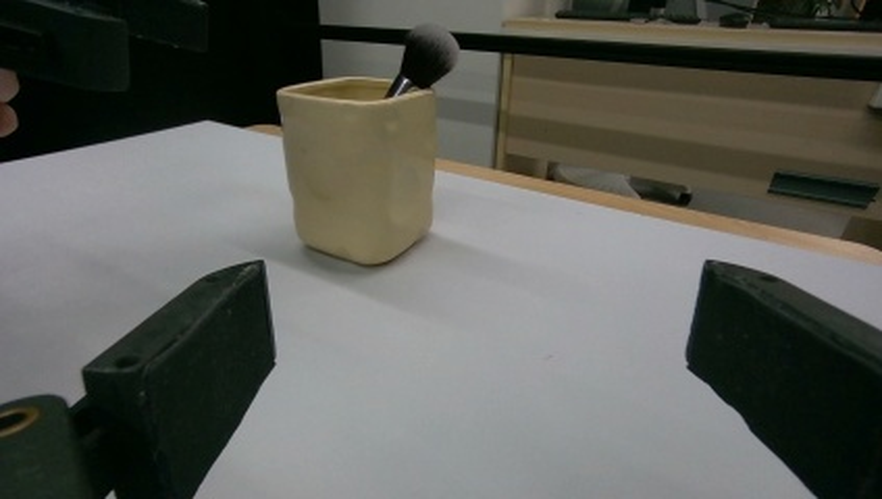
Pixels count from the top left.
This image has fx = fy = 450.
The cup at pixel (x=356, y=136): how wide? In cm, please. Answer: roughly 9.7cm
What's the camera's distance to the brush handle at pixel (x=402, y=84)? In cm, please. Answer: roughly 30.0cm
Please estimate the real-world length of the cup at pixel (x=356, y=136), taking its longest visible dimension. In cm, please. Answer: roughly 13.8cm
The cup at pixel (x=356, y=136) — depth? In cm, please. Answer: roughly 26.0cm
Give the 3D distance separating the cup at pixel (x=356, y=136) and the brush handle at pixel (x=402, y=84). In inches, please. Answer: roughly 2.5in
